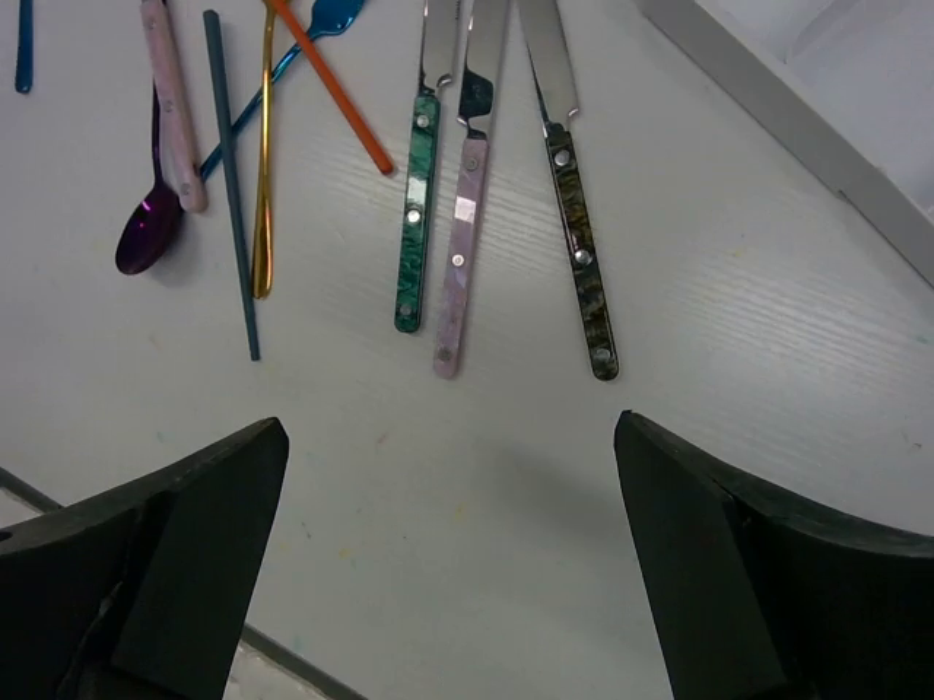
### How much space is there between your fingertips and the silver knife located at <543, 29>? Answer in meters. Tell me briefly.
Close to 0.211 metres.

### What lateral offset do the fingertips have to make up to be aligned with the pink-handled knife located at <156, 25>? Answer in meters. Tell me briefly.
Best guess: 0.162 metres left.

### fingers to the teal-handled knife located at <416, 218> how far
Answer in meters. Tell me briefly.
Looks like 0.159 metres.

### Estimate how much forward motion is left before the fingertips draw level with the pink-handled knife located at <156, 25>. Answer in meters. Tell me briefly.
The pink-handled knife located at <156, 25>: 0.252 metres.

